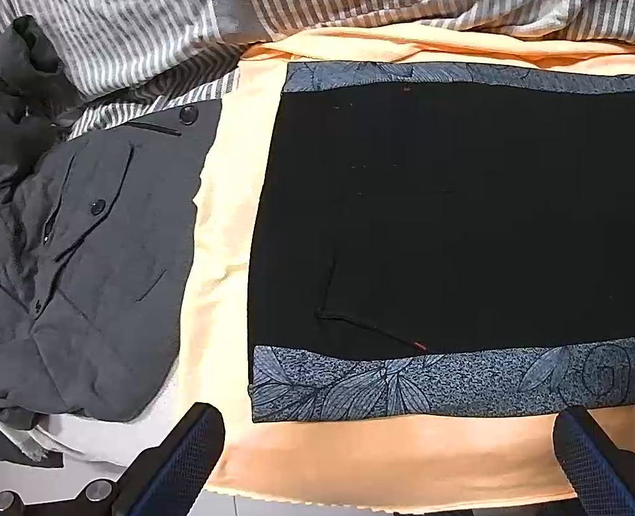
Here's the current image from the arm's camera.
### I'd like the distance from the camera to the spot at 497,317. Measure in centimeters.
roughly 29.5 cm

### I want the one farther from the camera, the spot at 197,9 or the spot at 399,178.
the spot at 197,9

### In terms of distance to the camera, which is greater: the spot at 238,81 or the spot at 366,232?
the spot at 238,81

